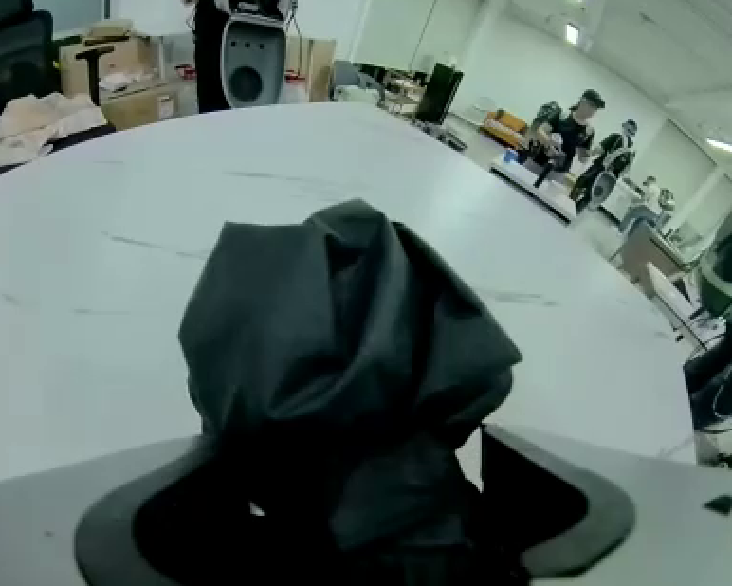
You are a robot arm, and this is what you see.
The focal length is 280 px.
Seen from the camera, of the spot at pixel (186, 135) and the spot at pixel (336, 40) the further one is the spot at pixel (336, 40).
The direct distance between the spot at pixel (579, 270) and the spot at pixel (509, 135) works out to 19.8 feet.
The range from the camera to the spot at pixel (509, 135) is 16.0 feet.
